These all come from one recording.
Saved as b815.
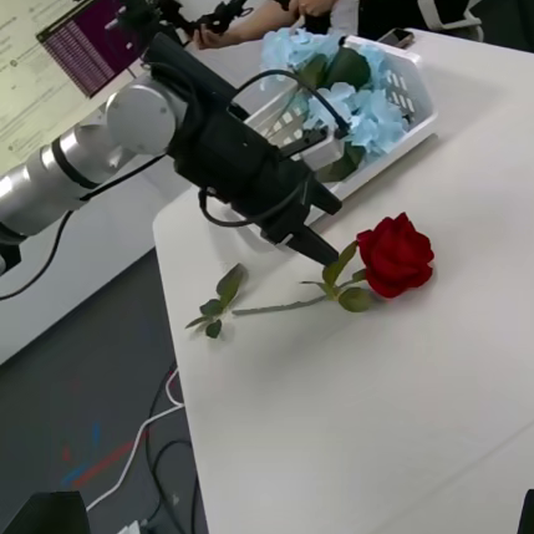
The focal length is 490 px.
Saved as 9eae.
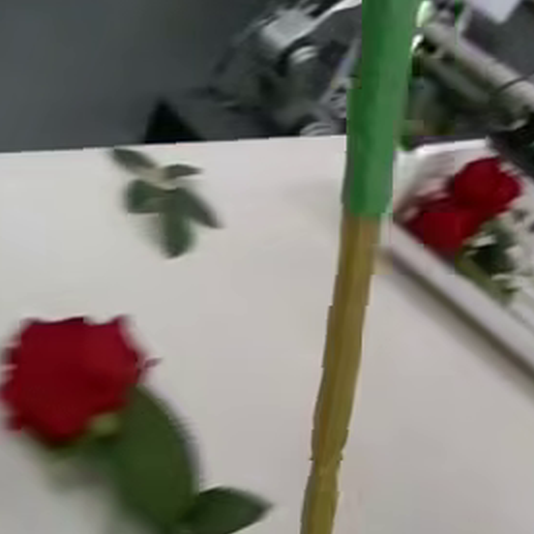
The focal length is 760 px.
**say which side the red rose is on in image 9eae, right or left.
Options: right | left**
left

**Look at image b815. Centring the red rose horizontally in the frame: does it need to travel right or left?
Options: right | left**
left

